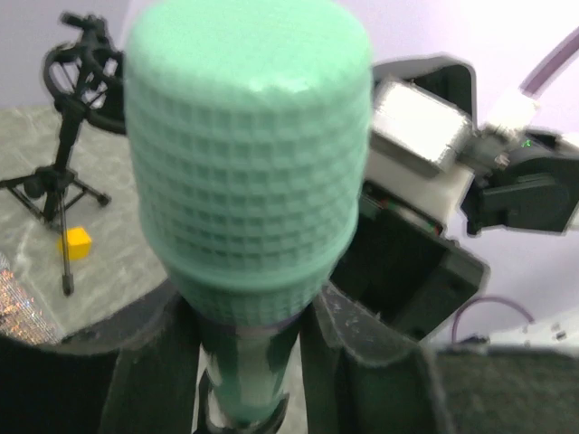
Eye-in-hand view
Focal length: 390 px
Input: Is the distance from the camera to the surface at [242, 250] greater than the distance to the surface at [371, 229]?
Output: no
Input: In this picture, how far from the camera is the surface at [271, 407], in cm? Number only.
Output: 14.7
Input: please estimate depth for the surface at [225, 382]
Measure in cm. Number only.
Output: 12.8
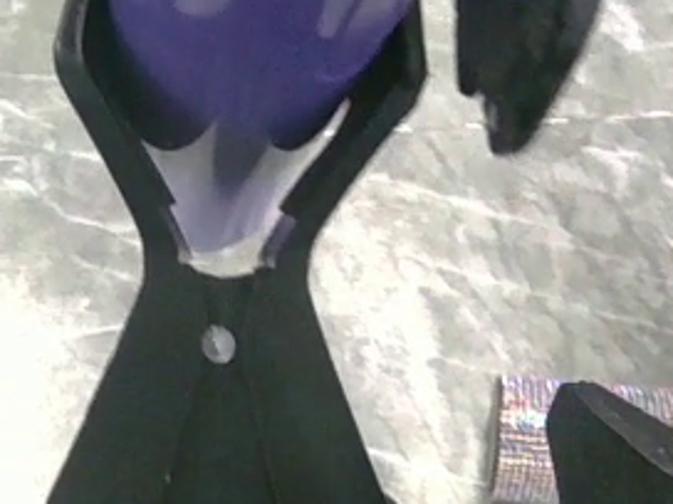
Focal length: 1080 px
Input: Is the distance from the camera to the surface at [523, 317] greater than the distance to the surface at [651, 28]?
Output: no
Input: In this picture, how far from the camera is the surface at [132, 357], in cm? Number only.
Output: 12.4
Input: please estimate depth for the surface at [347, 53]
Measure in cm. Number only.
Output: 10.1
